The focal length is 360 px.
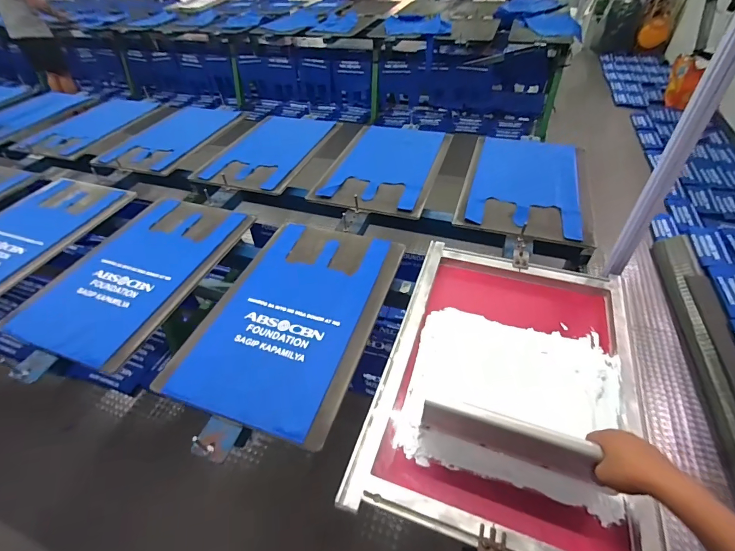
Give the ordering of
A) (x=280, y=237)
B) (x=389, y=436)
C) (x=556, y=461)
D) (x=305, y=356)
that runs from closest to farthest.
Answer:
1. (x=556, y=461)
2. (x=389, y=436)
3. (x=305, y=356)
4. (x=280, y=237)

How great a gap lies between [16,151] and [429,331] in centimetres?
197.3

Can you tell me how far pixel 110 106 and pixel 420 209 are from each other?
5.743 ft

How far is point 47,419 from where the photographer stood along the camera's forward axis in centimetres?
154.0

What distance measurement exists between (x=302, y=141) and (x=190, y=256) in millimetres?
756

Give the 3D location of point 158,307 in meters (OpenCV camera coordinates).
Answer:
(-0.542, 0.084, 0.935)

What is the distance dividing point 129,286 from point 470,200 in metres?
1.054

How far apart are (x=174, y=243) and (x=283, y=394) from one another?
2.136 feet

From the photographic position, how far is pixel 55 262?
3.752ft

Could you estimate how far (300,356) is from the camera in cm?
80.3

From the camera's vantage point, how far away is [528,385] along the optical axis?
748 mm

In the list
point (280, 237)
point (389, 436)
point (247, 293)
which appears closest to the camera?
point (389, 436)

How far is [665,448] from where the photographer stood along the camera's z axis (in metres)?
1.371

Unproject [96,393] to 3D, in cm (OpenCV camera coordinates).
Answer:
(-121.3, 53.0, 161.4)

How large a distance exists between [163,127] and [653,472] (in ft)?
6.801

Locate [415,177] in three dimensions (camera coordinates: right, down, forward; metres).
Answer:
(0.170, -0.348, 1.279)

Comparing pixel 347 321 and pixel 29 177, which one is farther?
pixel 29 177

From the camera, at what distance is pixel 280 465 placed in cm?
140.7

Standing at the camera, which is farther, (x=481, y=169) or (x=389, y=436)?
(x=481, y=169)

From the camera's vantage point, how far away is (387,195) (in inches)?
47.78

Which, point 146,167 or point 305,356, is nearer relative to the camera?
point 305,356

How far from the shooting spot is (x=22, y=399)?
1.533 metres

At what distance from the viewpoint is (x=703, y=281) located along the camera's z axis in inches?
67.68
